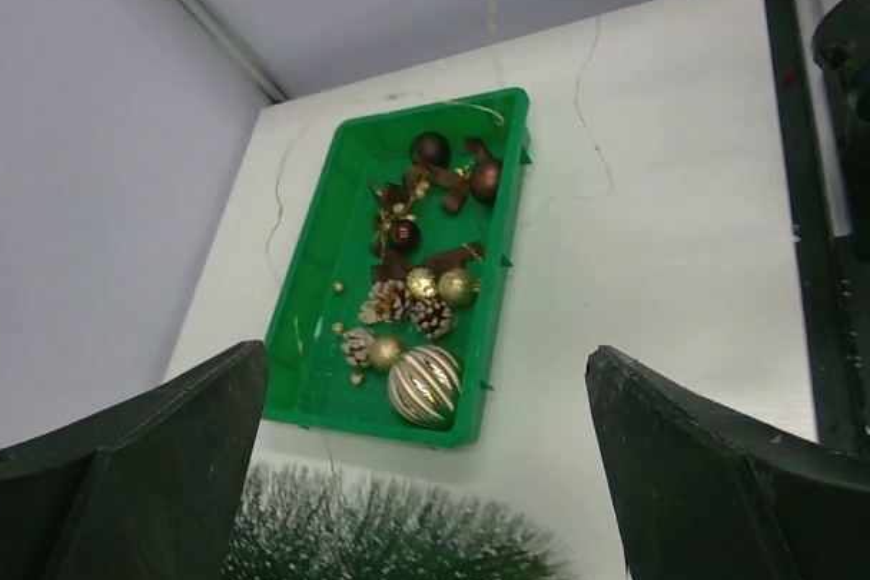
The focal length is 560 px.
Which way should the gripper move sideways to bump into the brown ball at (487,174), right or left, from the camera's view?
Right
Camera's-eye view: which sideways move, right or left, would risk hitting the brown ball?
Right
